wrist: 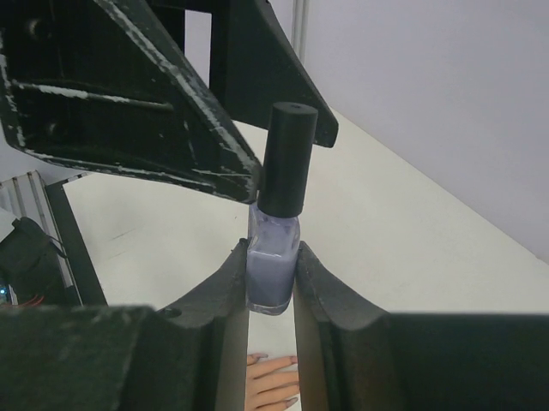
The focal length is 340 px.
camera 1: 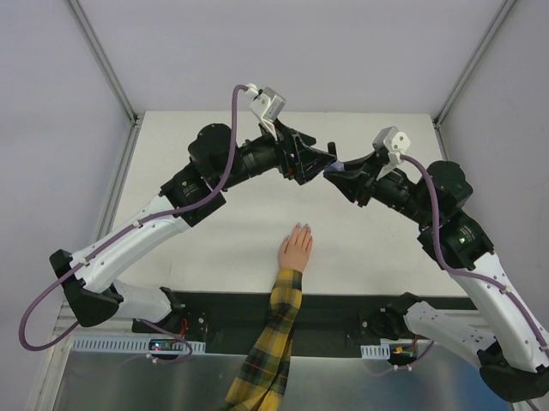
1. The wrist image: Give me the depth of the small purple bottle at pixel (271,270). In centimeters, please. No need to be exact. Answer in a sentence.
I'd estimate 11 centimeters.
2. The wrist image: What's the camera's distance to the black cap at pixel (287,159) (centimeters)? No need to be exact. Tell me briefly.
About 11 centimeters from the camera.
